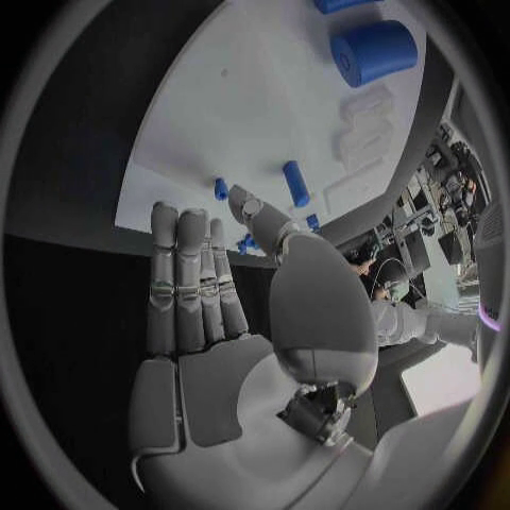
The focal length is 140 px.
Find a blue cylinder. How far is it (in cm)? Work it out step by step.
Pixel: (292, 174)
Opposite edges: (289, 161), (303, 205)
Size in the image = sqrt((303 - 289)^2 + (205 - 161)^2) = 46 px
Physical size: about 4.3 cm
Distance = focal length * physical size / size in the image = 140 * 4.3 / 46 = 13.1 cm
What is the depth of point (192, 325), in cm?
8.0
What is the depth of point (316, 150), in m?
0.14
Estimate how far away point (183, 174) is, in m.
0.13
